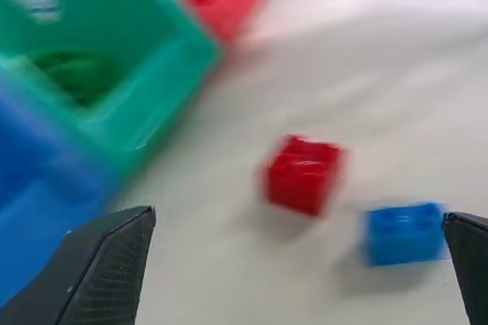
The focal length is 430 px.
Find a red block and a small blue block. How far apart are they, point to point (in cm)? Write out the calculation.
Red block: at (302, 178), depth ≈ 19.5 cm
Small blue block: at (403, 234), depth ≈ 17.1 cm
Difference in the image plane ≈ 4.5 cm
Depth difference = 19.5 - 17.1 = 2.4 cm
Distance = √(difference in the image plane² + depth difference²) = √(4.5² + 2.4²) = 5.1 cm
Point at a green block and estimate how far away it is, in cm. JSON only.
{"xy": [118, 103], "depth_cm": 20.0}
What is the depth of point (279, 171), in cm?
19.9
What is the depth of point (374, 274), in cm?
18.1
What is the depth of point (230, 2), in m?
0.29
